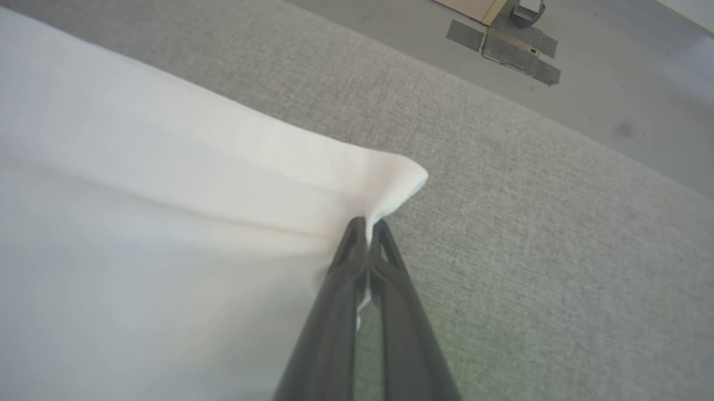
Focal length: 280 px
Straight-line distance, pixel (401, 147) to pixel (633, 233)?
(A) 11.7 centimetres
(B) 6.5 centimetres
(A) 11.7 centimetres
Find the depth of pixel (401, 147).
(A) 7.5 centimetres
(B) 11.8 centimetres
(B) 11.8 centimetres
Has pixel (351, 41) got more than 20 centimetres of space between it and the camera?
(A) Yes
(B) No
(B) No
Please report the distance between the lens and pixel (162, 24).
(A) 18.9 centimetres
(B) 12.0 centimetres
(B) 12.0 centimetres
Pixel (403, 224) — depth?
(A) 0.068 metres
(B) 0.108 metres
(B) 0.108 metres
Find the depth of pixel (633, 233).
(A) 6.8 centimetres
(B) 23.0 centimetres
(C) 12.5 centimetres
(C) 12.5 centimetres
